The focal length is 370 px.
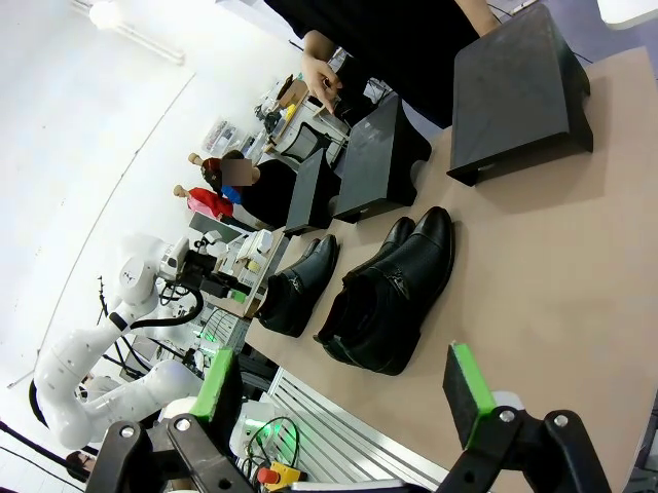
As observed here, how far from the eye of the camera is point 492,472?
0.082 m

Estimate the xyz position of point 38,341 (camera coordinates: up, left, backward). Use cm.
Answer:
(-117.5, 386.3, -375.3)

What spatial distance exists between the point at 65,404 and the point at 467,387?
86.3 cm

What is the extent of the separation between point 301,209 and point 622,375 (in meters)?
0.962

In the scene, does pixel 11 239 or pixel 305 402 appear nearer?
pixel 305 402

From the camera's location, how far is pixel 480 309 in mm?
433

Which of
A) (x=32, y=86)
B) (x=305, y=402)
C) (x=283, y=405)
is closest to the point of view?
(x=305, y=402)

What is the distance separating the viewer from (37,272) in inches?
149.30

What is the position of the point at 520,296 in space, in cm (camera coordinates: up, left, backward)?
(-5.0, -21.9, -38.7)

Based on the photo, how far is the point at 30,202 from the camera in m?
3.728

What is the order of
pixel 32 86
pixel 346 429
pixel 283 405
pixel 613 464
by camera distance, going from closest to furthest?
pixel 613 464, pixel 346 429, pixel 283 405, pixel 32 86

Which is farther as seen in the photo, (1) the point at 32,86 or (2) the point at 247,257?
(1) the point at 32,86

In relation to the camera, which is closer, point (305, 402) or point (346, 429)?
point (346, 429)

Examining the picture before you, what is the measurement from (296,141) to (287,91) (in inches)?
24.57

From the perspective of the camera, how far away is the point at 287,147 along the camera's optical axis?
4.365m

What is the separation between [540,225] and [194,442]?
44.2 cm

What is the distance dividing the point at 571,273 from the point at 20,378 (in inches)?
227.11

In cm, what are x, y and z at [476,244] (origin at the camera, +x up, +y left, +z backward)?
(1.1, -20.7, -49.8)

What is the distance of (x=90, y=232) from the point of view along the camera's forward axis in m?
4.167

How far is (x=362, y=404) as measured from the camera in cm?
53.5

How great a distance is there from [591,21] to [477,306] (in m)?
2.274

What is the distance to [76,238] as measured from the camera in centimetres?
407.5

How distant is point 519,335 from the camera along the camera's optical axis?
36.2cm
